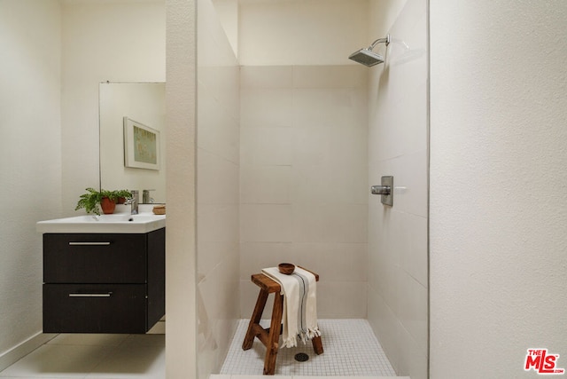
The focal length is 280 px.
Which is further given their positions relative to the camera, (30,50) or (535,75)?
(30,50)

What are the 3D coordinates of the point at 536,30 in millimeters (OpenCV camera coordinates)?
(567, -355, 630)

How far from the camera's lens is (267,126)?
212 cm

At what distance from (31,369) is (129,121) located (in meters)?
1.67

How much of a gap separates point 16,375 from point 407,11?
284cm

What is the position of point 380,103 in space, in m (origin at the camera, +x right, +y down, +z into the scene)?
(0.62, -0.55, 1.80)

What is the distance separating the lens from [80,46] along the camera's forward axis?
2141 mm

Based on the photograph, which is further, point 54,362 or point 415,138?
point 54,362

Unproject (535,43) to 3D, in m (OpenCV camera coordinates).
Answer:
(0.57, -0.33, 0.63)

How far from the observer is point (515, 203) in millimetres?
689

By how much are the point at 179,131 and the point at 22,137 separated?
4.65 feet

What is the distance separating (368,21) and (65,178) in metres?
2.58

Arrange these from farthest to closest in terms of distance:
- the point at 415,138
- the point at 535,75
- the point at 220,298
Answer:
the point at 220,298, the point at 415,138, the point at 535,75

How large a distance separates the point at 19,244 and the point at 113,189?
2.07 feet

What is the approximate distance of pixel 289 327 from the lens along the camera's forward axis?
154cm

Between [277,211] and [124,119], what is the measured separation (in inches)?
53.4

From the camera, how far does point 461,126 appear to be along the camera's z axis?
925 millimetres

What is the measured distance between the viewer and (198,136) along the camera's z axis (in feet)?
3.87

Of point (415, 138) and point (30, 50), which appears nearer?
point (415, 138)

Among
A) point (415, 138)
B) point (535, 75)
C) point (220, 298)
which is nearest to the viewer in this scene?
point (535, 75)

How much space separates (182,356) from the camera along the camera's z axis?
3.76 feet

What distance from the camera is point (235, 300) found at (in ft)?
6.43

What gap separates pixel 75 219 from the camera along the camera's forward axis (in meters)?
1.93
